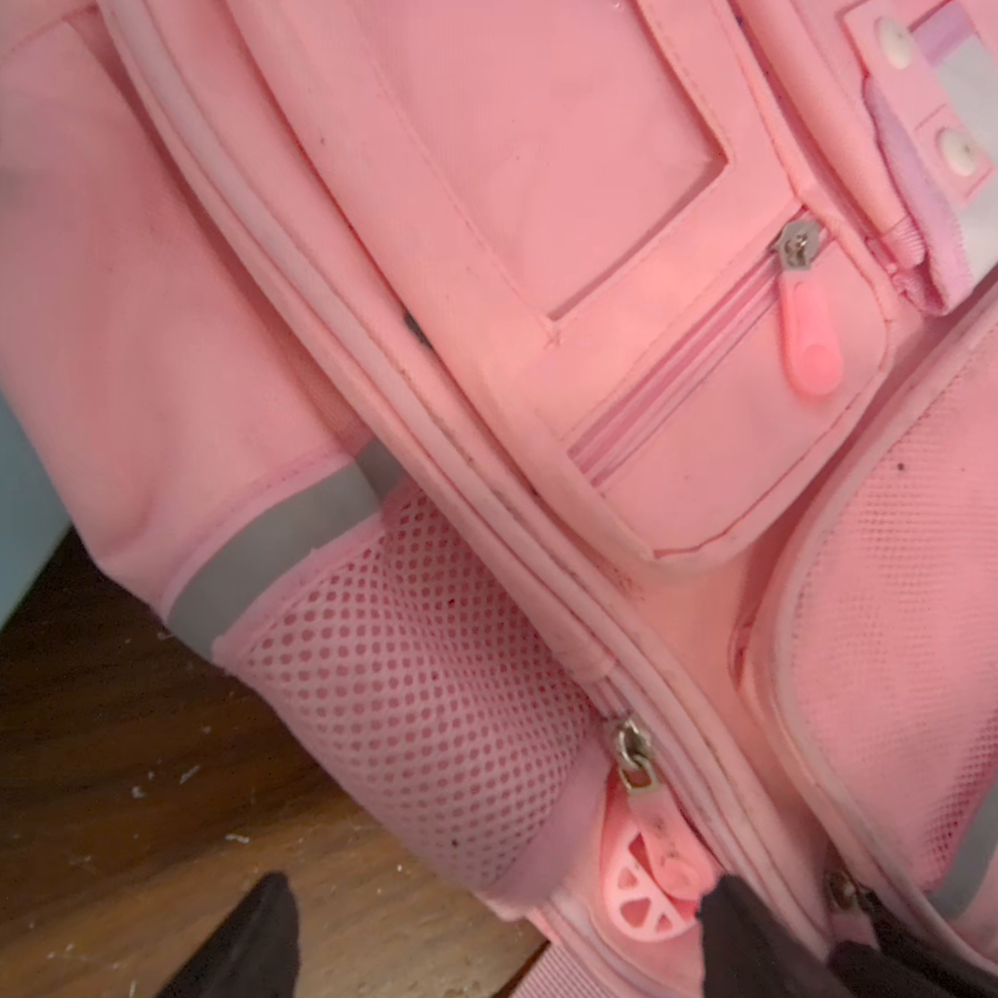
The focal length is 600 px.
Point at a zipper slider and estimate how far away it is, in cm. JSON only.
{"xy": [813, 360], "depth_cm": 13.0}
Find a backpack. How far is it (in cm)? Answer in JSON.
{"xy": [658, 368], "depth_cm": 11.7}
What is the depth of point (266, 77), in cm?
9.7
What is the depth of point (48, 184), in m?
0.100
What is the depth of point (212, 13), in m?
0.097
